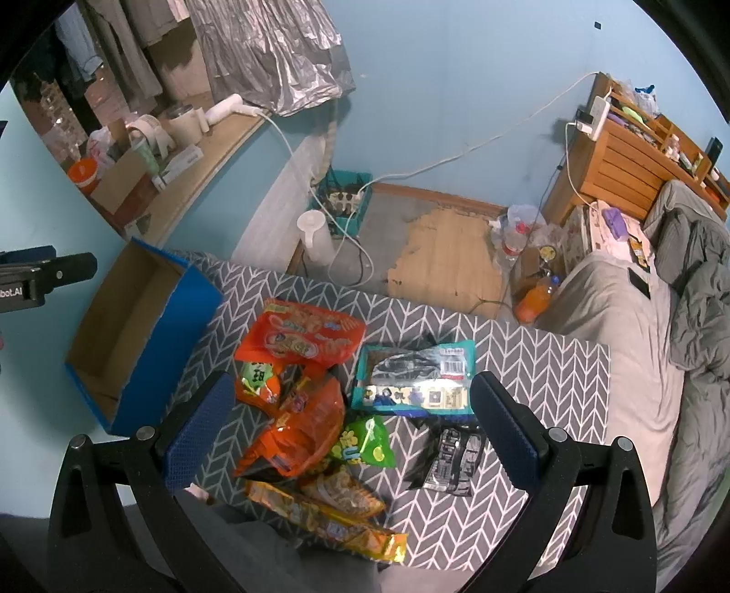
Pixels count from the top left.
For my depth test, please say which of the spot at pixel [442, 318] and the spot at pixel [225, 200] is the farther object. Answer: The spot at pixel [225, 200].
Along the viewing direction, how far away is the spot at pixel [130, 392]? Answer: 30.0 cm.
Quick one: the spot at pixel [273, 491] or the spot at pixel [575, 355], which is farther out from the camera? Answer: The spot at pixel [575, 355].
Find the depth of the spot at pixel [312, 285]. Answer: 46.6 cm.
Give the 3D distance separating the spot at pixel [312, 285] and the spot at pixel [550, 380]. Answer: 42.1 cm.
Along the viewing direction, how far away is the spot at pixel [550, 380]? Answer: 34.5 cm.
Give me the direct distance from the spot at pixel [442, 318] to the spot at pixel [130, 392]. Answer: 49.0 cm.
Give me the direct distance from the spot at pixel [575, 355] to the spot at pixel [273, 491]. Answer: 50.3 cm.
